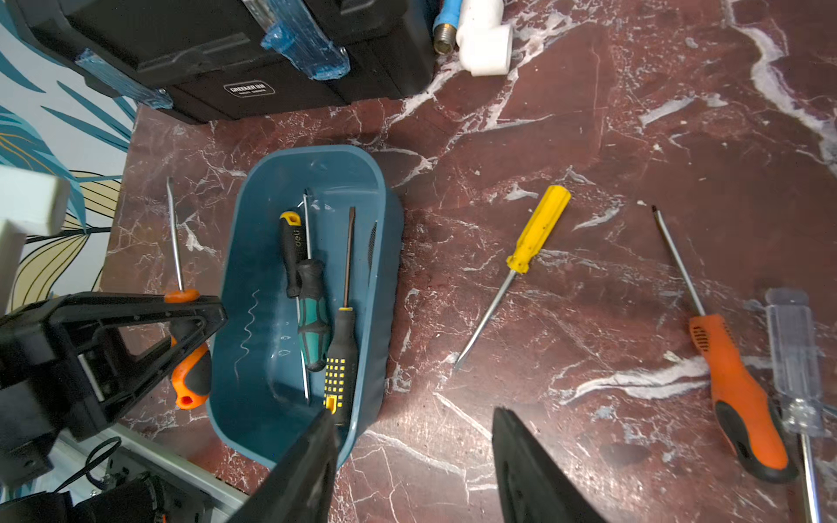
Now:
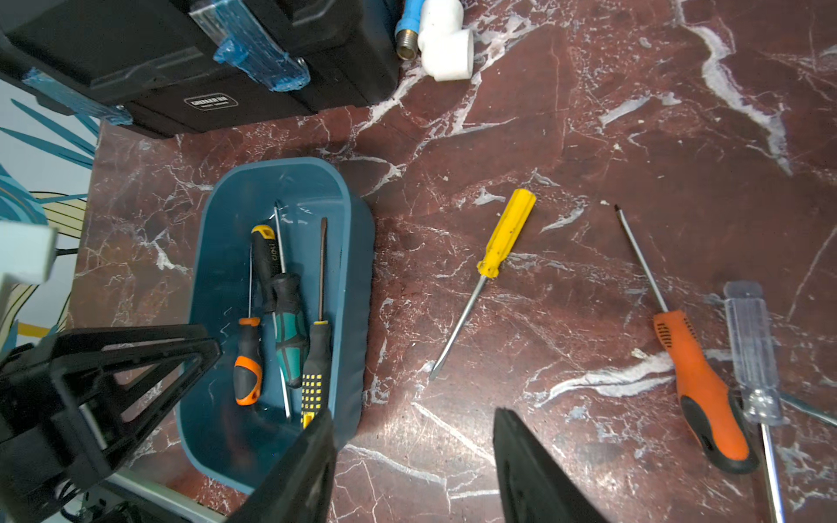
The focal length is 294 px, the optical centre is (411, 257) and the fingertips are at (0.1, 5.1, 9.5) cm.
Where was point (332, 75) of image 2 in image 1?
[371, 66]
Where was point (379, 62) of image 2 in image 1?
[417, 55]
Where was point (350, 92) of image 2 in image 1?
[386, 83]
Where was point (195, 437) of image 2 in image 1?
[221, 412]
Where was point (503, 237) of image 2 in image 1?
[535, 232]
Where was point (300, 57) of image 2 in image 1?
[342, 47]
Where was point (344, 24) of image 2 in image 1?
[390, 14]
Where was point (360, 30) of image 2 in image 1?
[404, 21]
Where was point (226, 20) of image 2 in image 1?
[277, 7]
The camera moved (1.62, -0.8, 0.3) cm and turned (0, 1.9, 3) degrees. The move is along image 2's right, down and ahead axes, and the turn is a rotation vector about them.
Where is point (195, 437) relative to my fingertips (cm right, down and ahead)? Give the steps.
Match in image 1: (221, 412)
Lens distortion: small
With the camera's turn undone = (221, 412) rotated by (0, -1.9, -3) degrees = (216, 426)
Parallax in x = 216 − 195 = 21 px
Pixels from centre = 216 − 411 = -195 px
Depth = (focal length × move right − pixels from centre × move ahead) ÷ parallax = (294 × 1.62 − (-195) × 0.3) ÷ 21 = (476.28 − (-58.5)) ÷ 21 = 534.78 ÷ 21 = 25.5 cm
Right of the camera ≈ -18.8 cm
Down from the camera ≈ 14.6 cm
From the fingertips = (right, down, depth) − fingertips = (-18.8, 14.6, 25.5) − (0.1, 5.1, 9.5) = (-18.9, 9.5, 16.0) cm
Would closing now pinch that exact spot? no
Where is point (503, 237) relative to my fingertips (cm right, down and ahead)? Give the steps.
Match in image 1: (535, 232)
Lens distortion: small
With the camera's turn undone = (535, 232) rotated by (0, -1.9, -3) degrees = (522, 226)
Parallax in x = 522 − 503 = 19 px
Pixels from centre = 522 − 411 = 111 px
Depth = (focal length × move right − pixels from centre × move ahead) ÷ parallax = (294 × 1.62 − 111 × 0.3) ÷ 19 = (476.28 − 33.3) ÷ 19 = 442.98 ÷ 19 = 23.3 cm
Right of the camera = (x − centre x) × depth ÷ focal length = (503 − 411) × 23.3 ÷ 294 = 7.3 cm
Down from the camera = (y − centre y) × depth ÷ focal length = (237 − 257) × 23.3 ÷ 294 = -1.6 cm
From the fingertips = (right, down, depth) − fingertips = (7.3, -1.6, 23.3) − (0.1, 5.1, 9.5) = (7.2, -6.7, 13.8) cm
Would closing now pinch that exact spot? no
